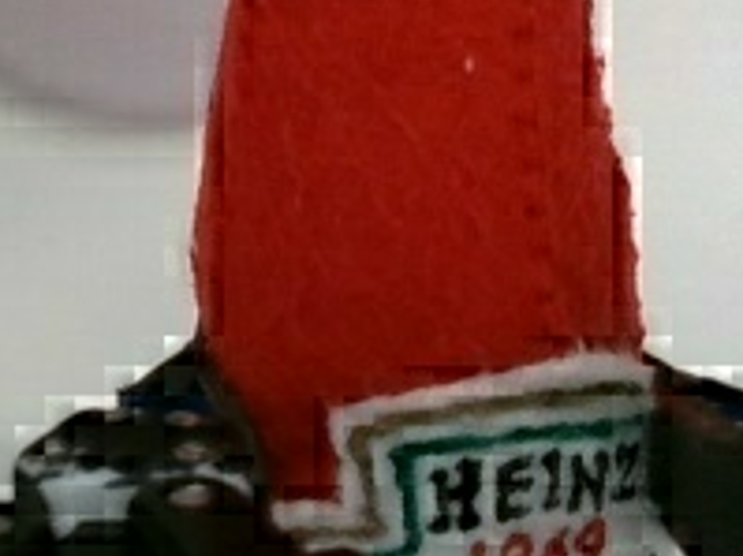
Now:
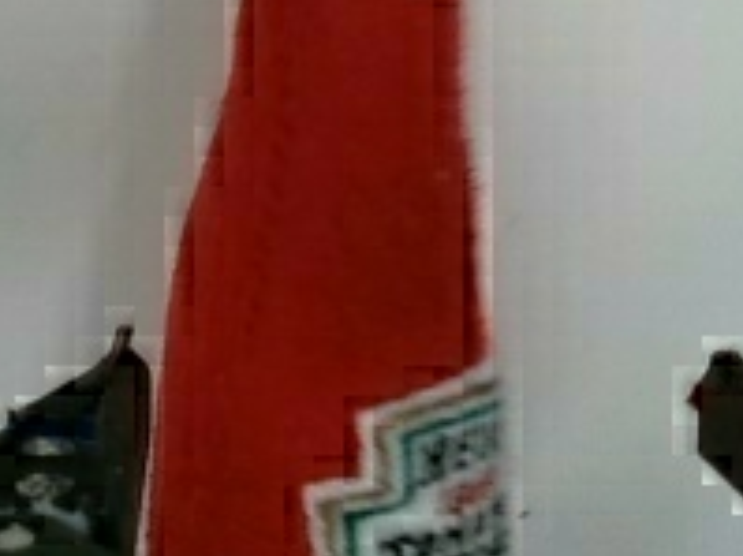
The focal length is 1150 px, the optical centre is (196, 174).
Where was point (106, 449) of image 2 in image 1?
on the gripper
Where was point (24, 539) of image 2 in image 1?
on the gripper
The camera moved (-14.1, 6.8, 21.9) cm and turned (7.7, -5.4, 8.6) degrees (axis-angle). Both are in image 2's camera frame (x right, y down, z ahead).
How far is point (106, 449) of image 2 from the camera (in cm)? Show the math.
Match in image 1: it moves with the camera, so can't triangulate
Estimated depth ≈ 12.4 cm
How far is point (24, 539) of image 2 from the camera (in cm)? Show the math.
Match in image 1: it moves with the camera, so can't triangulate
Estimated depth ≈ 10.1 cm
